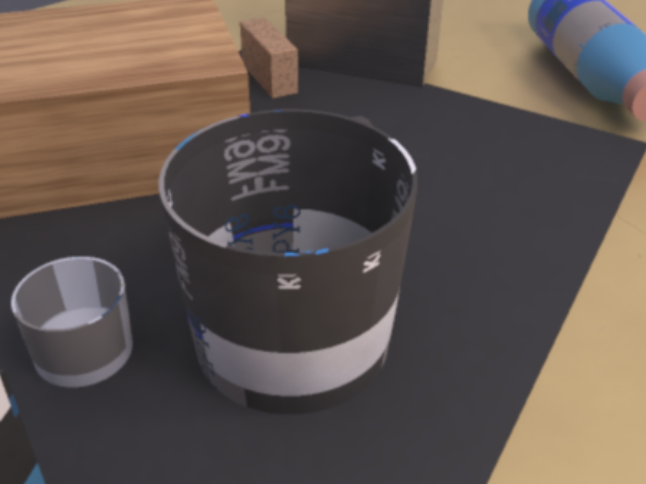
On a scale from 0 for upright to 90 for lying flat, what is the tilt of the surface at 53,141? about 0 deg
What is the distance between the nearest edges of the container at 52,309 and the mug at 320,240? about 0.024 m
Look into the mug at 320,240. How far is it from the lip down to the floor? about 0.083 m
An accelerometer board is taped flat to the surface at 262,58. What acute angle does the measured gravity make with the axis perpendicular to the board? about 89 deg
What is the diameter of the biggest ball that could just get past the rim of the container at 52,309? about 0.042 m
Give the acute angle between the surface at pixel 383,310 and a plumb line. about 5 deg
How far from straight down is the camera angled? about 51 deg
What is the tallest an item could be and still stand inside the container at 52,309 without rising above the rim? about 0.028 m
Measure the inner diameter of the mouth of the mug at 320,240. about 0.093 m
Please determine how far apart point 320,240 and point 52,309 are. about 0.124 m
